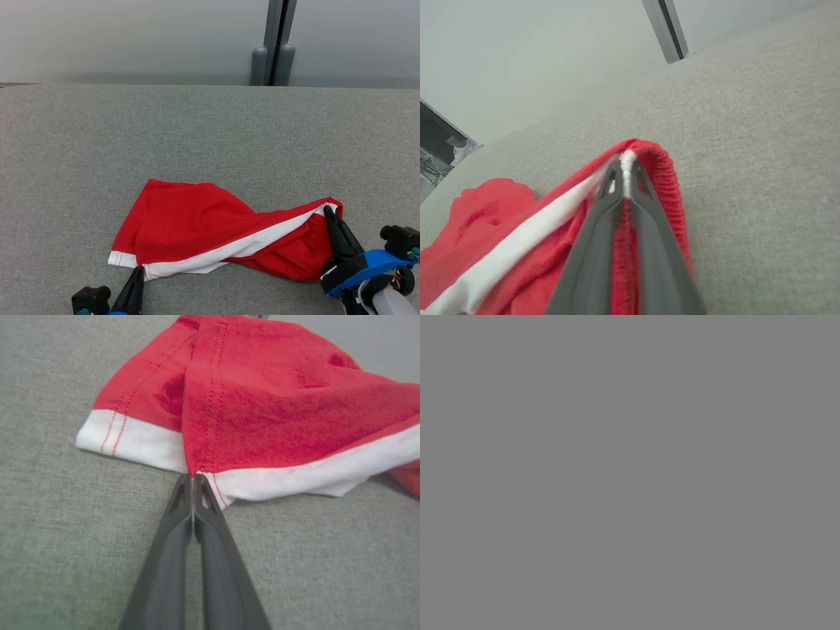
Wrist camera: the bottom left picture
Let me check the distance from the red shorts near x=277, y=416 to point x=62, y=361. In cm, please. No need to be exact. It comes to 14 centimeters.
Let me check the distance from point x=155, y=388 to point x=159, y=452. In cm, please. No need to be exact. It comes to 4 centimeters.
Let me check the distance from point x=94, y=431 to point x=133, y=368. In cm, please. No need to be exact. It comes to 5 centimeters.
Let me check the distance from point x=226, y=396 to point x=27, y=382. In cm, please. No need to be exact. It comes to 11 centimeters.
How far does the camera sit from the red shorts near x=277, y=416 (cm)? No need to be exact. Close to 12 centimeters.
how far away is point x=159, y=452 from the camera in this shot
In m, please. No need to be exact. It's roughly 0.11 meters from the lens.
